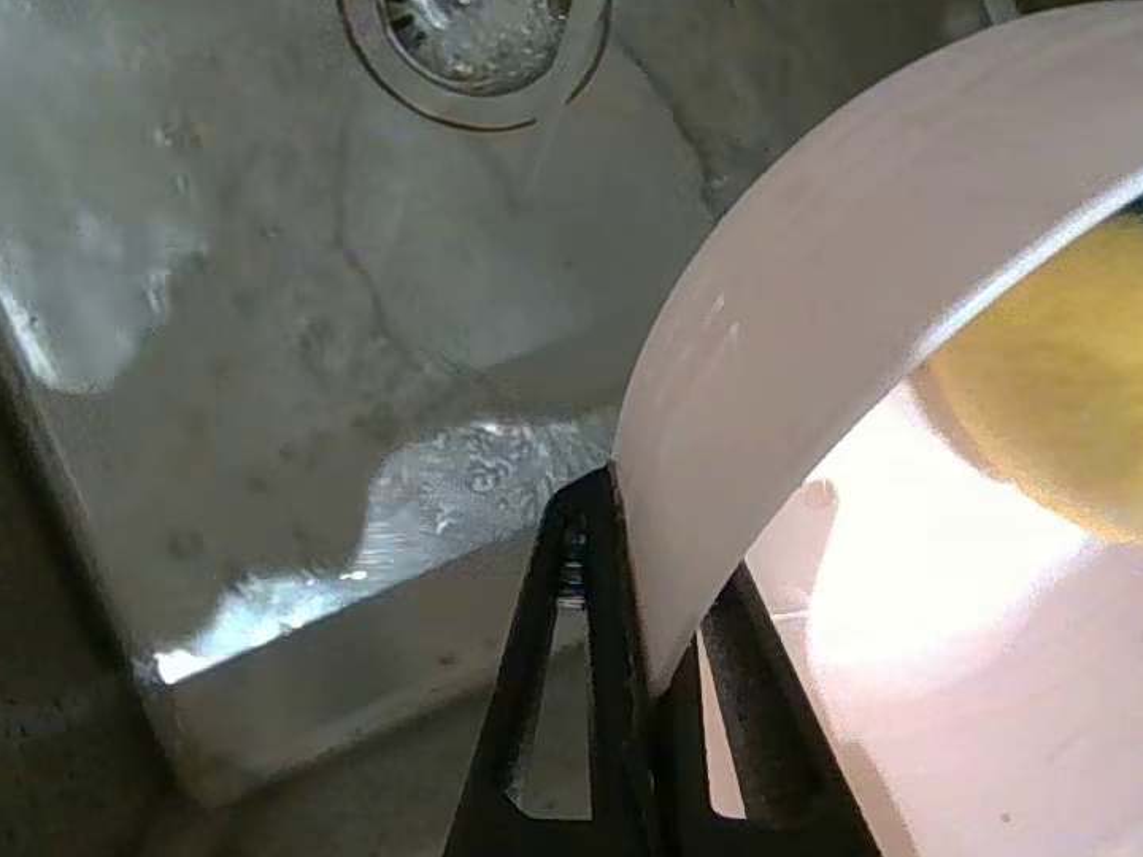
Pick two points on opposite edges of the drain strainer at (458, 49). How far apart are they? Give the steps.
Actual size ≈ 8.7 cm
Edges: (357, 49), (558, 49)
Apparent size = 558 - 357 = 201 px
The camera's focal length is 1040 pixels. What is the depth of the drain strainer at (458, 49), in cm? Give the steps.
Depth = focal length × actual size / apparent size = 1040 × 8.7 / 201 = 45.0 cm
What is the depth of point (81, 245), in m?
0.408
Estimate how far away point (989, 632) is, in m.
0.187
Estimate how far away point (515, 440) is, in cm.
44.3
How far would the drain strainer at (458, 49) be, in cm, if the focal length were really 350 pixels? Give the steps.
Depth = focal length × actual size / apparent size = 350 × 8.7 / 201 = 15.1 cm
